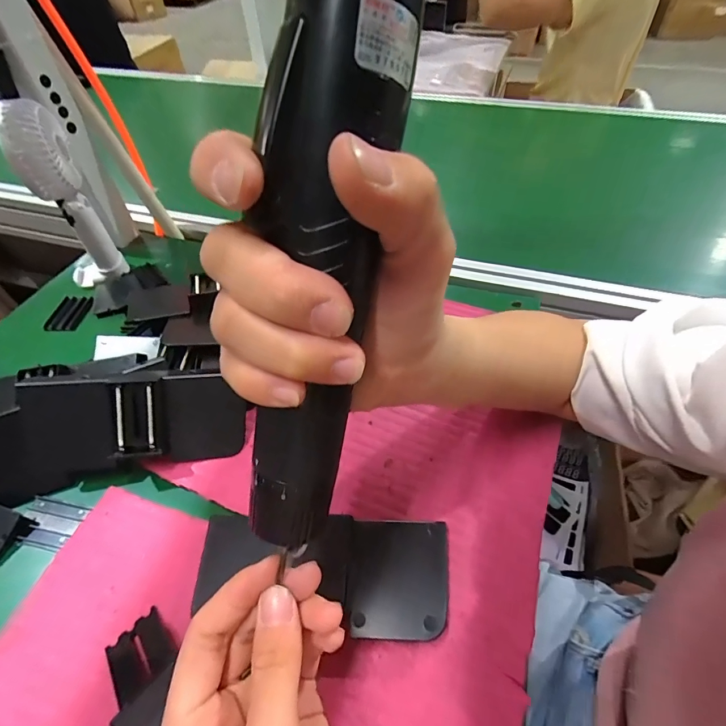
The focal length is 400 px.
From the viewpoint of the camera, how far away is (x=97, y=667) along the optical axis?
24.9cm

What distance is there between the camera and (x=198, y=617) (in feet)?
0.579

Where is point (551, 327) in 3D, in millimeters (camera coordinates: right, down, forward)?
(138, -26, 296)

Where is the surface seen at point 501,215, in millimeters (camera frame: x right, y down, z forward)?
(428, -457, 1254)

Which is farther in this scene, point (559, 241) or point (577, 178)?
point (559, 241)

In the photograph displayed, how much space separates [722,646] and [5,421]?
0.479 metres

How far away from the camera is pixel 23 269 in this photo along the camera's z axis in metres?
1.487

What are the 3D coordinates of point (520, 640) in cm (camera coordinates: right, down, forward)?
(9.9, 17.4, 25.3)

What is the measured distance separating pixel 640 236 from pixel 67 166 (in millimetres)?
1426

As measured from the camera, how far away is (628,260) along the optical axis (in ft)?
4.308

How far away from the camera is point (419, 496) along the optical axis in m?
0.314

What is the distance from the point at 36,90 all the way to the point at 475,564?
0.607 meters

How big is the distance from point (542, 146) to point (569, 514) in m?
0.867

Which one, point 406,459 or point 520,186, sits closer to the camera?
point 406,459

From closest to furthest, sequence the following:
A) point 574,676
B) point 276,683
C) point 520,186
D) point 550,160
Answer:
point 276,683 < point 574,676 < point 550,160 < point 520,186

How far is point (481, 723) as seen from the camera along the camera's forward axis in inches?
9.01

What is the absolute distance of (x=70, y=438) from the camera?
1.030ft

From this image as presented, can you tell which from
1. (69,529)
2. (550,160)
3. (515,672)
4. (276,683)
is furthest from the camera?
(550,160)

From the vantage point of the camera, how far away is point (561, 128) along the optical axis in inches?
35.60

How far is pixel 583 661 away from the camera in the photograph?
0.361m

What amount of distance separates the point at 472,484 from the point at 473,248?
119.2 centimetres

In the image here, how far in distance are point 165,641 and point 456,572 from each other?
19.1 centimetres

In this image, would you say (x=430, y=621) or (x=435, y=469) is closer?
(x=430, y=621)
